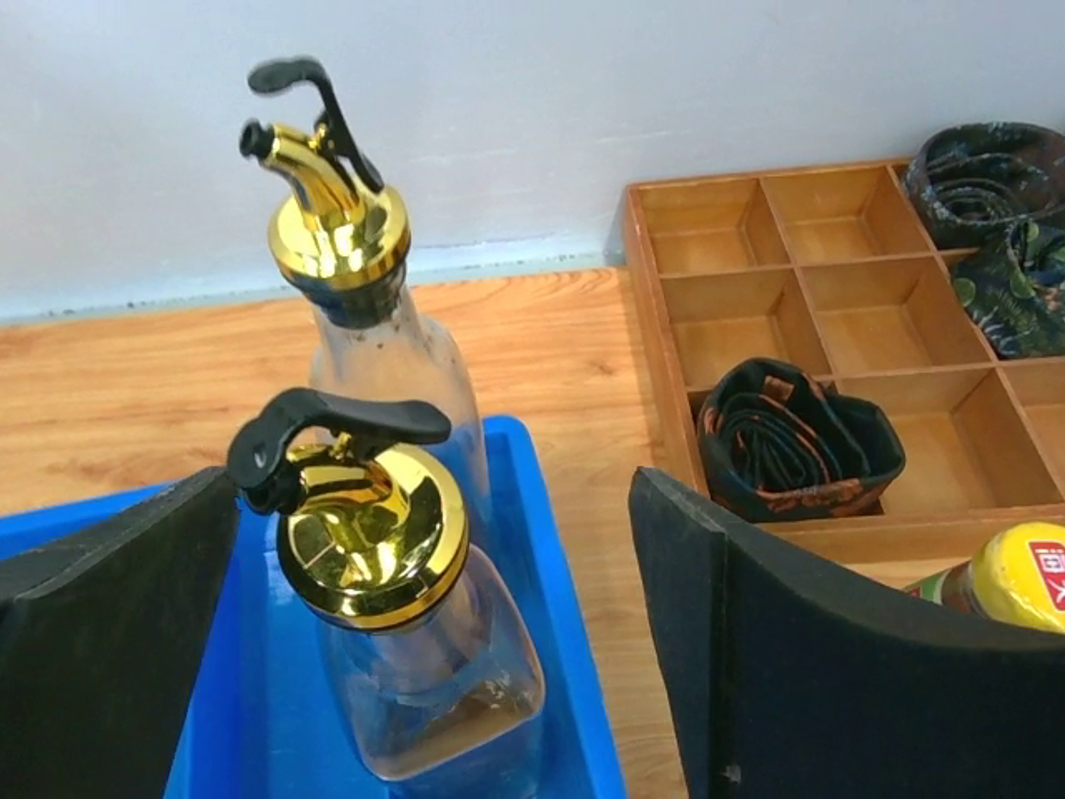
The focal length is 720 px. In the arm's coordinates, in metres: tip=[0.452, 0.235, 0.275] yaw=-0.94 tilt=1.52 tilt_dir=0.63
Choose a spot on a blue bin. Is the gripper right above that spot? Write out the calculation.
Blue bin: at (262, 728)
Spot straight below the gripper: (430, 489)
Offset right in the picture ≈ -0.128 m
Offset up in the picture ≈ 0.009 m (as if seen from straight overhead; perspective puts the point's pixel below the landing spot)
Picture right, in the arm's axes = (cos(yaw), sin(yaw)) = (cos(-0.94), sin(-0.94)) = (0.590, -0.808)
Picture up, in the arm's axes = (-sin(yaw), cos(yaw)) = (0.808, 0.590)
Move = offset right * picture right + offset up * picture up = -0.128 * (0.590, -0.808) + 0.009 * (0.808, 0.590) = (-0.068, 0.109) m
New position = tip + move = (0.452, 0.235) + (-0.068, 0.109) = (0.384, 0.344) m
Length of the move = sqrt((-0.068)^2 + 0.109^2) = 0.128 m
Lined up (within 0.02 m)? 0.128 >= 0.02, so no
